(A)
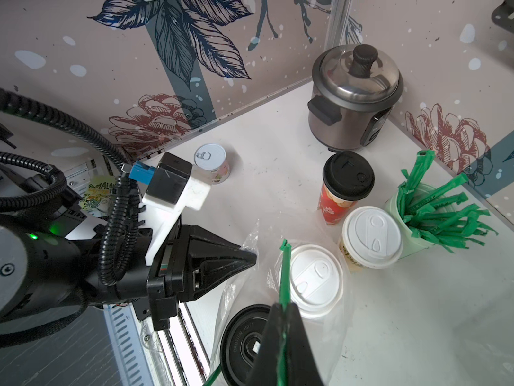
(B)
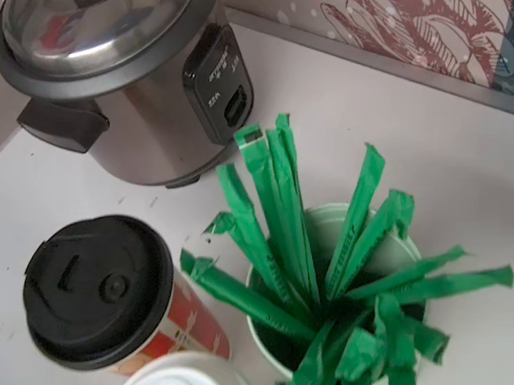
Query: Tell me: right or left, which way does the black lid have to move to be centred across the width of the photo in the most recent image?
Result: right
